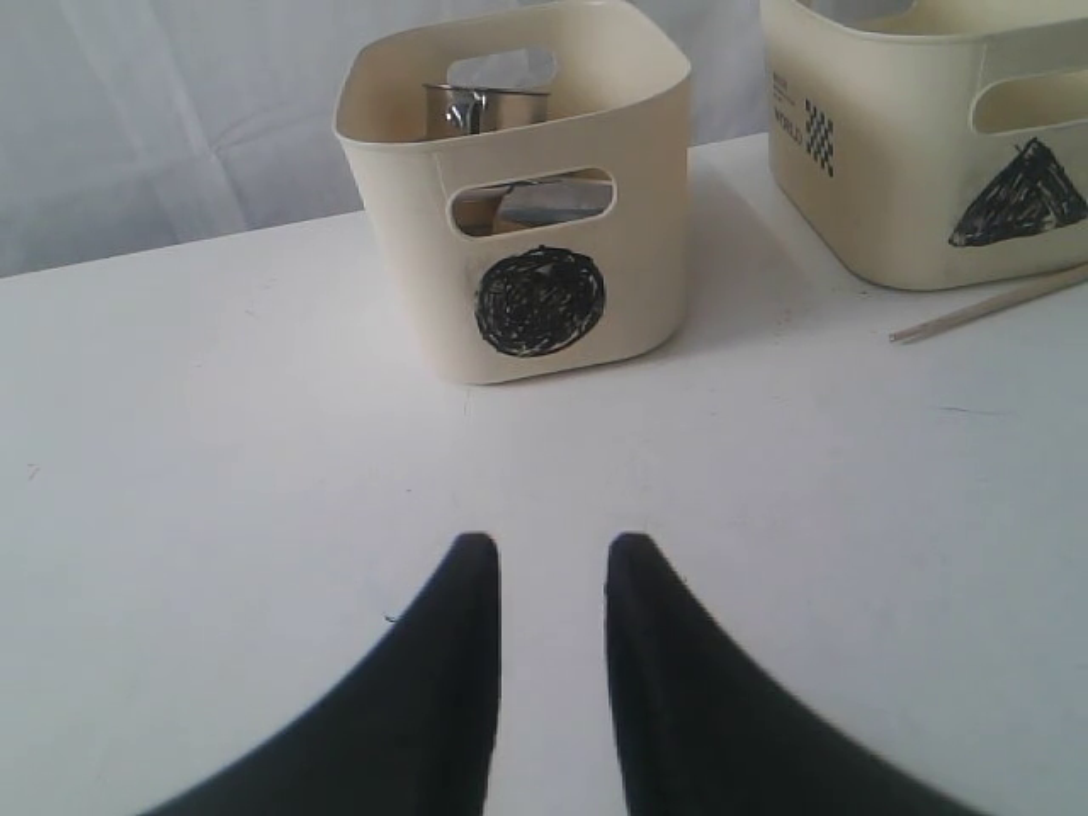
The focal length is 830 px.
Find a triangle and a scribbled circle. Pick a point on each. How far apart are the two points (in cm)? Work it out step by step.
Triangle: pixel (1032, 199), depth ~ 44.5 cm
Scribbled circle: pixel (541, 296), depth ~ 43.3 cm
Gap across the image ~ 26.4 cm
Depth gap = 44.5 - 43.3 = 1.2 cm
Distance = sqrt(gap across the image**2 + depth gap**2) = sqrt(26.4**2 + 1.2**2) = 26.4 cm
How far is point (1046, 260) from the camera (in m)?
0.47
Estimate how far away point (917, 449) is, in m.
0.39
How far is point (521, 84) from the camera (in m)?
0.65
